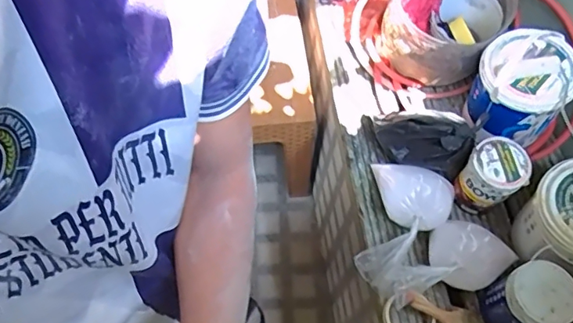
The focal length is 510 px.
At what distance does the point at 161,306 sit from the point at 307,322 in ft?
3.45

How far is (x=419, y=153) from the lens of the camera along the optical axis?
1.01 metres

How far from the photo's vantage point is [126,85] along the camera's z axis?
0.32 m

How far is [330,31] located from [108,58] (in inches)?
39.39

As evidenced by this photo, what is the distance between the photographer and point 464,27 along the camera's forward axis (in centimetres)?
103.8

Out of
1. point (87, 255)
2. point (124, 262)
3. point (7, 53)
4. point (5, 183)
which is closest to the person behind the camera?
point (7, 53)

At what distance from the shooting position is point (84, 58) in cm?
27.9

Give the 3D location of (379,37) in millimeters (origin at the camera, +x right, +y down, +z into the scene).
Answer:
(214, -287, 1174)

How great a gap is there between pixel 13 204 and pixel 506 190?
855 mm

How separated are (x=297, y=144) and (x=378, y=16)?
37.9 cm

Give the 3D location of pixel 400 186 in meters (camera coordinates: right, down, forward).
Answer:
(0.224, 0.050, 0.999)

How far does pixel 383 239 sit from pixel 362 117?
0.28 meters

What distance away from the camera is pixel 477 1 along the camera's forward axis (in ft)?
3.49

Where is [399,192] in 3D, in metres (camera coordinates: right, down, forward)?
(0.220, 0.060, 0.989)

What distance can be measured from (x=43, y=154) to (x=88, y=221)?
0.07 metres

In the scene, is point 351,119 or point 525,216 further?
point 351,119

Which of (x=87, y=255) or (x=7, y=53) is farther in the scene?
(x=87, y=255)

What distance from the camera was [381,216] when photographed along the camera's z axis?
3.452ft

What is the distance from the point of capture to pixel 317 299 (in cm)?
151.7

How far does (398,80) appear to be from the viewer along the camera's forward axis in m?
1.17

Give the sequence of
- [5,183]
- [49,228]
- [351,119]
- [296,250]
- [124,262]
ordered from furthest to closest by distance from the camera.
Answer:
[296,250], [351,119], [124,262], [49,228], [5,183]

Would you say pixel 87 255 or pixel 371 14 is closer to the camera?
pixel 87 255

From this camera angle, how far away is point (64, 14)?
0.25m
